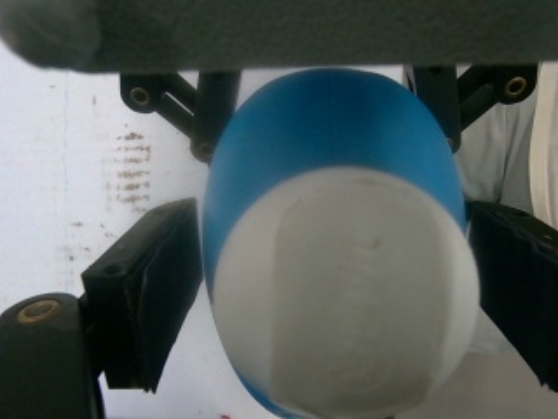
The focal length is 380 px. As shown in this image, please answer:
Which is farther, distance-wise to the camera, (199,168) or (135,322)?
(199,168)

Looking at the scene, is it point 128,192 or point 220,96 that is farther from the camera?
point 128,192

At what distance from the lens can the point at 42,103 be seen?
1.141ft

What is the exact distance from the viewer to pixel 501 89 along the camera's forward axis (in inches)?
3.85

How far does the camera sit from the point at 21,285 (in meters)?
0.356

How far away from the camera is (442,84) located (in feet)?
0.317

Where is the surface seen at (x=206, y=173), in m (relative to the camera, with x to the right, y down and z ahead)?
(-0.065, -0.032, 0.343)

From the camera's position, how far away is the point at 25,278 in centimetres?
35.6

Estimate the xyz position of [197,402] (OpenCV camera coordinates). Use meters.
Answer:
(-0.075, 0.180, 0.353)

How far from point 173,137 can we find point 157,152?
2.0 centimetres

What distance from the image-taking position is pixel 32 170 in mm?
351

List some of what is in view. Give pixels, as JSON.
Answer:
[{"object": "cap", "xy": [346, 295]}]

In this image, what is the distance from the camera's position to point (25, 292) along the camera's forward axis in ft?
1.169

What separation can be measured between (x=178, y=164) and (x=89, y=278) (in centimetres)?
28.8

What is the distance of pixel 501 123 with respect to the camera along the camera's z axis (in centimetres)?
43.1

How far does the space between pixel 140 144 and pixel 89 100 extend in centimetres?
6.0

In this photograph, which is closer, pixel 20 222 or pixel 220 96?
pixel 220 96

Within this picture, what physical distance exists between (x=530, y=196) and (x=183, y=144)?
388 millimetres
